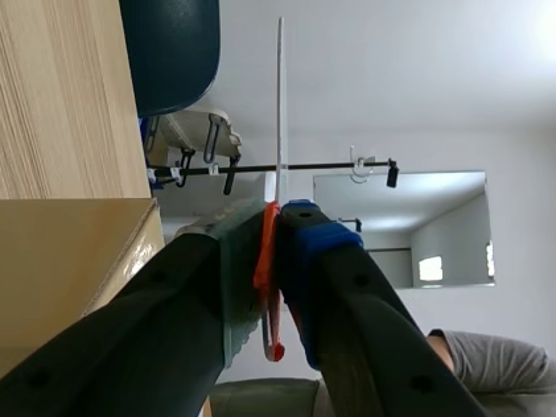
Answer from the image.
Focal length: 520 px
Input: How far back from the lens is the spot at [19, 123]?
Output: About 0.32 m
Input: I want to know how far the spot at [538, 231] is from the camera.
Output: About 2.54 m
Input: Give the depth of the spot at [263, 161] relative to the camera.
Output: About 2.70 m
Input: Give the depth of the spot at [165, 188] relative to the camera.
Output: About 2.50 m
